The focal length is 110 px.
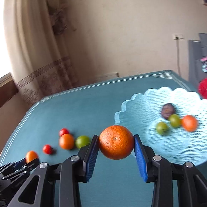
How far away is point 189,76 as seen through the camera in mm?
1241

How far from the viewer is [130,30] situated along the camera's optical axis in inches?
44.46

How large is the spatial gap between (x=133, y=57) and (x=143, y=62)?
14.6 centimetres

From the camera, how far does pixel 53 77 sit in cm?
94.3

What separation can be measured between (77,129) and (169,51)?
154.1 centimetres

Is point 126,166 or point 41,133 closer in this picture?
point 126,166

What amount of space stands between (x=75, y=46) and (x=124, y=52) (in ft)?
2.170

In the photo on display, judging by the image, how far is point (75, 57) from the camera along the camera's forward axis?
1.388 meters

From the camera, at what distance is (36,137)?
31.1 cm

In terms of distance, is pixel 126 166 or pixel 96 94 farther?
pixel 96 94

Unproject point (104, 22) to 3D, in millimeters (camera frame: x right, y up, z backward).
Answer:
(-25, 1033, -1105)

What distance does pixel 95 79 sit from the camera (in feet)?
5.054

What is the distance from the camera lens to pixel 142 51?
1252mm

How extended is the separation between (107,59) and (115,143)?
1422 millimetres

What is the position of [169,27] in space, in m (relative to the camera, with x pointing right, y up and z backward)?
(0.842, 1.052, -0.994)

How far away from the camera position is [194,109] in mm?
189

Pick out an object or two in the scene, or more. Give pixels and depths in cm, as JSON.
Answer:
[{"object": "orange", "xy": [116, 142], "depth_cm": 9.9}, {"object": "basket", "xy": [196, 152], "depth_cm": 12.2}]

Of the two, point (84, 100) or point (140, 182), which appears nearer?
point (140, 182)
